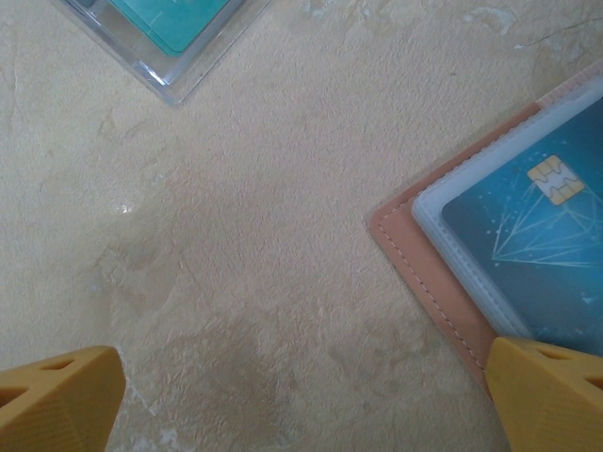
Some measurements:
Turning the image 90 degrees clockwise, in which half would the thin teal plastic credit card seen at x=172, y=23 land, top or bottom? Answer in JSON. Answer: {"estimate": "top"}
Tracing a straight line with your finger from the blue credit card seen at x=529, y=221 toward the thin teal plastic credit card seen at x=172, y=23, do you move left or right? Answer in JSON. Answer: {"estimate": "left"}
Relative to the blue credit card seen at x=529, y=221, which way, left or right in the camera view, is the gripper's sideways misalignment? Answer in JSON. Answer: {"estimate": "left"}
